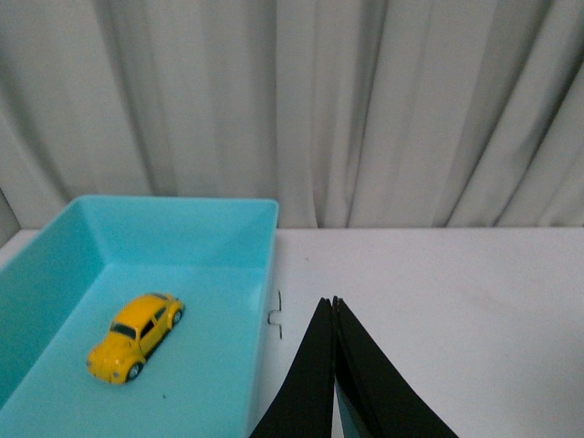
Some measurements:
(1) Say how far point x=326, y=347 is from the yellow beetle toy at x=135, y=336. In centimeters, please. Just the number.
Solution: 31.9
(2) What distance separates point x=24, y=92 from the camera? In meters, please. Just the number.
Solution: 0.432
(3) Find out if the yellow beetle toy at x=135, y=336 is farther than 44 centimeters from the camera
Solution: No.
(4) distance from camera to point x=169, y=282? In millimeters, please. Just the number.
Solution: 459
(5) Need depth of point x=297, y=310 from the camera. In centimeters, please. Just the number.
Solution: 42.7
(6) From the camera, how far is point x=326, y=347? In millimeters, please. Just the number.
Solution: 78
